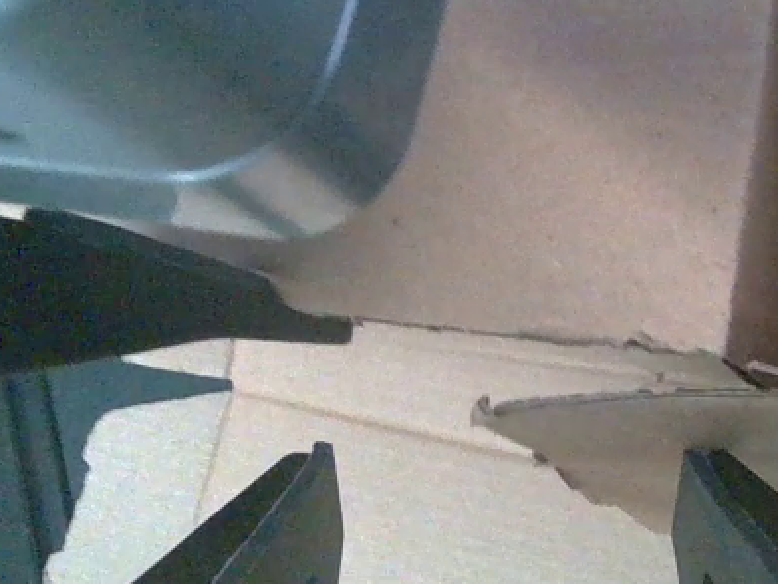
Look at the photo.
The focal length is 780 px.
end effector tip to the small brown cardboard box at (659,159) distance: 0.044 metres.
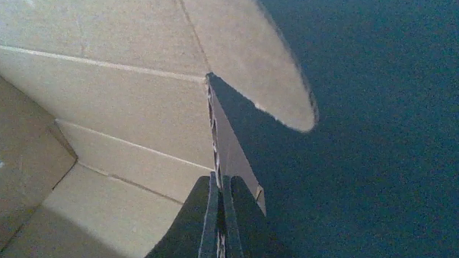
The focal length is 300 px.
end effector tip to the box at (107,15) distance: 0.068 metres.
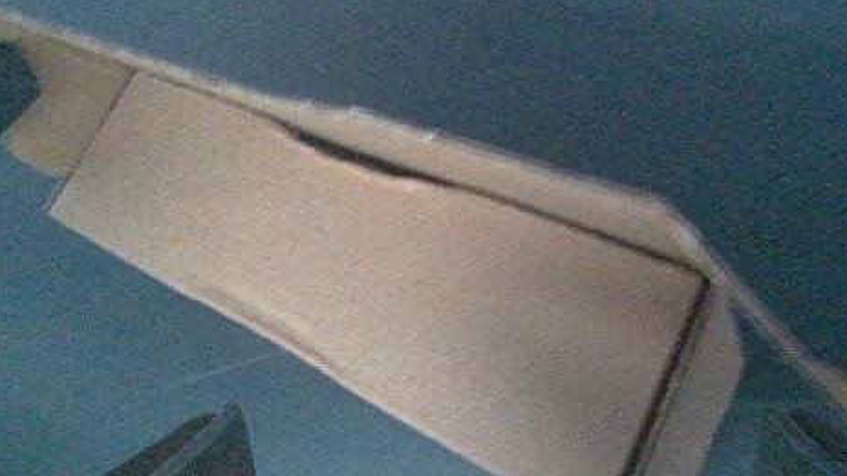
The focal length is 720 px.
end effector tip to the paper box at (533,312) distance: 0.045 metres.
